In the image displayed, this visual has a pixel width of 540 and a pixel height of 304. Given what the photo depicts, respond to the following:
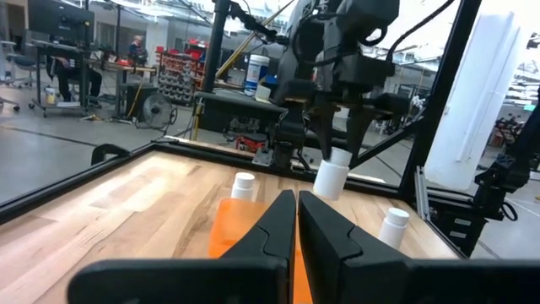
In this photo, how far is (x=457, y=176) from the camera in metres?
3.643

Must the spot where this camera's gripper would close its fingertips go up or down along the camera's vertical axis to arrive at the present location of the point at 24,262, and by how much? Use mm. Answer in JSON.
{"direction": "down", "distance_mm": 117}

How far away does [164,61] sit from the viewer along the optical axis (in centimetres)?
429.9

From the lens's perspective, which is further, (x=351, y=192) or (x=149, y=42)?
(x=149, y=42)

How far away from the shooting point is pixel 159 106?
3865 millimetres

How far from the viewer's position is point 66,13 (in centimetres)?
340.7

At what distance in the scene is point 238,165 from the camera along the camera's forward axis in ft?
2.690

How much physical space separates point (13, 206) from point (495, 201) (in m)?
1.154

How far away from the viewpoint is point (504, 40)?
3.165m

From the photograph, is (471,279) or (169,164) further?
(169,164)

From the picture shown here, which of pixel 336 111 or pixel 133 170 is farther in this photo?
pixel 133 170

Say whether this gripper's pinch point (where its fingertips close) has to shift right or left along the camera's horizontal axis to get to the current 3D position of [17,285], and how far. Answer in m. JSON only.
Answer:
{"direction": "left", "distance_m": 0.301}

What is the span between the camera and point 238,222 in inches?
15.44

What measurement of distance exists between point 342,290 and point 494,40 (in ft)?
14.129

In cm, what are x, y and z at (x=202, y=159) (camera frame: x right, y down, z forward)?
(-20.6, 1.3, 81.0)

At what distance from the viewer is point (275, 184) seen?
2.503 ft

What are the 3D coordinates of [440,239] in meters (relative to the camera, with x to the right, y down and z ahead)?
(0.401, 0.201, 0.643)

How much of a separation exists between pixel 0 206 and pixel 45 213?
5.4 cm

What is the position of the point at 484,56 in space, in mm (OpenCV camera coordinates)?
(2563, -1189, 3258)

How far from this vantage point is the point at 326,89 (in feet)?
1.225

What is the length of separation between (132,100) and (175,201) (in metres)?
3.834

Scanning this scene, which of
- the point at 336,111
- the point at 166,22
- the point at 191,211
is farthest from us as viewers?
the point at 166,22

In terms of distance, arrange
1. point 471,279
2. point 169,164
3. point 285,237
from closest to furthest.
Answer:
point 471,279
point 285,237
point 169,164

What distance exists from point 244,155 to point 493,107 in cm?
381.0

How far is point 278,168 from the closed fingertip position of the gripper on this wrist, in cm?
73.1

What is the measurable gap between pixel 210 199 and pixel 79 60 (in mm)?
4100

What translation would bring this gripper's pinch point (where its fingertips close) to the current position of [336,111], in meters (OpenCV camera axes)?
(0.080, -0.081, 0.276)
